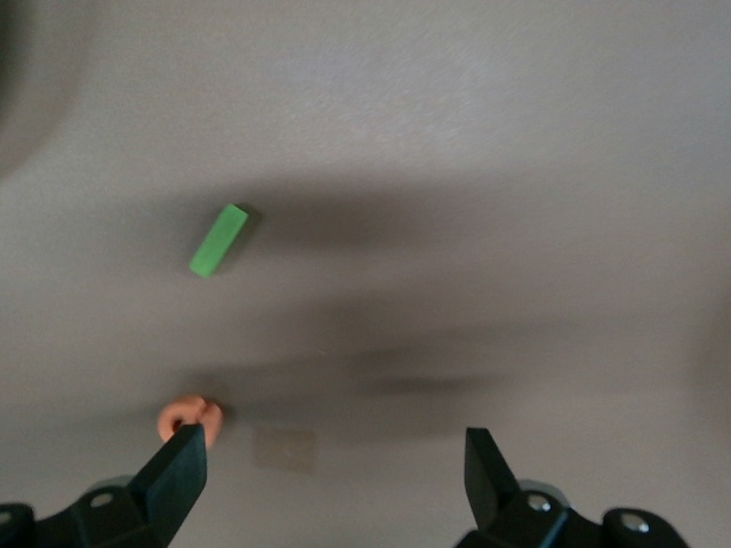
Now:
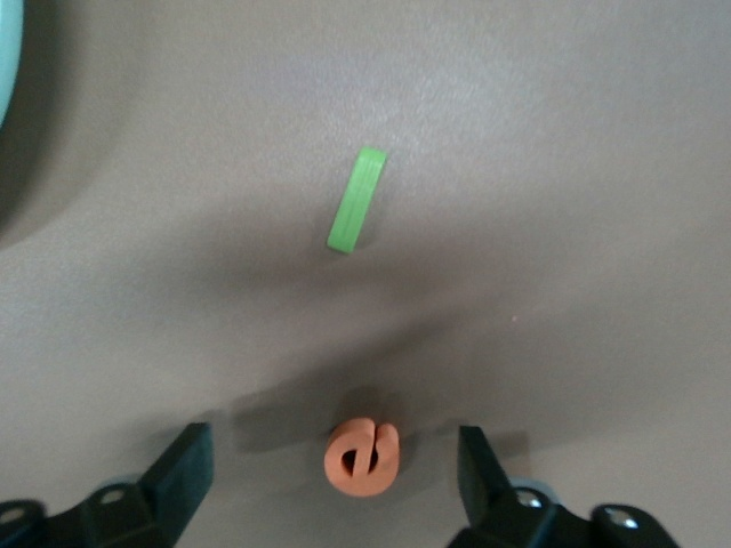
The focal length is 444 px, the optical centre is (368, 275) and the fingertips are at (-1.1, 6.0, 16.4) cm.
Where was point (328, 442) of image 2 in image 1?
[166, 410]
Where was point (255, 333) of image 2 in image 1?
[126, 316]
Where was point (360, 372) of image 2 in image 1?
[201, 362]
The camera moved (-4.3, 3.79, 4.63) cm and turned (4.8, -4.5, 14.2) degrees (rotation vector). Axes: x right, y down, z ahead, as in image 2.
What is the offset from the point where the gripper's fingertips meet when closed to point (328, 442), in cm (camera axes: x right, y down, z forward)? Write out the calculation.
Match in image 1: (166, 410)
Lens distortion: small
With the camera's turn undone = (166, 410) rotated by (-4.8, 4.5, -14.2) degrees = (244, 489)
Disparity in x = 244 − 328 = -84 px
Pixels from centre = 244 − 368 = -124 px
Depth = (focal length × move right − pixels from centre × move ahead) ÷ disparity = (444 × (-4.3) − (-124) × 4.63) ÷ (-84) = (-1909.2 − (-574.12)) ÷ (-84) = -1335.08 ÷ (-84) = 15.9 cm
Right of the camera = (x − centre x) × depth ÷ focal length = (328 − 368) × 15.9 ÷ 444 = -1.4 cm
Down from the camera = (y − centre y) × depth ÷ focal length = (442 − 275) × 15.9 ÷ 444 = 6.0 cm
From the fingertips = (right, down, depth) − fingertips = (-1.4, 6.0, 15.9) − (-1.1, 6.0, 16.4) = (-0.3, 0.0, -0.5) cm
Between the fingers? yes
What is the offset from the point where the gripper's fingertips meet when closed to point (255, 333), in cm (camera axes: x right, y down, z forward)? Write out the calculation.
Match in image 1: (126, 316)
Lens distortion: small
With the camera's turn undone = (126, 316) rotated by (-4.8, 4.5, -14.2) degrees = (187, 404)
Disparity in y = 404 − 333 = 71 px
Pixels from centre = 404 − 275 = 129 px
Depth = (focal length × move down − pixels from centre × move ahead) ÷ disparity = (444 × 3.79 − 129 × 4.63) ÷ 71 = (1682.76 − 597.27) ÷ 71 = 1085.49 ÷ 71 = 15.3 cm
Right of the camera = (x − centre x) × depth ÷ focal length = (255 − 368) × 15.3 ÷ 444 = -3.9 cm
Down from the camera = (y − centre y) × depth ÷ focal length = (333 − 275) × 15.3 ÷ 444 = 2.0 cm
From the fingertips = (right, down, depth) − fingertips = (-3.9, 2.0, 15.3) − (-1.1, 6.0, 16.4) = (-2.8, -4.0, -1.1) cm
Between the fingers? no
